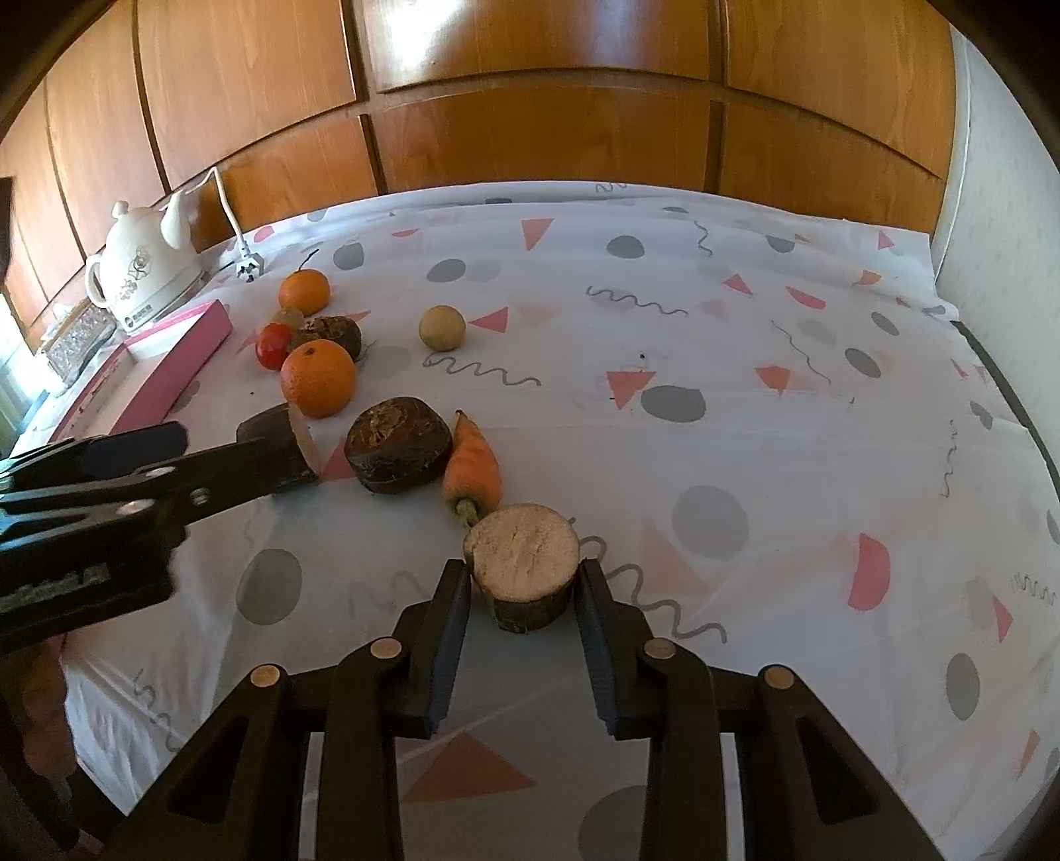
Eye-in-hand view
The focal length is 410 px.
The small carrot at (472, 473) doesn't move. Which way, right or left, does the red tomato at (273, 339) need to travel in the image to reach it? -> right
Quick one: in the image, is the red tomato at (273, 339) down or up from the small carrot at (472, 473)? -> up
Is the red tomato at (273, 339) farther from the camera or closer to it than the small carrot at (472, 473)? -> farther
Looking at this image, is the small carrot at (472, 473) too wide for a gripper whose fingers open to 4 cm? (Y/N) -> N
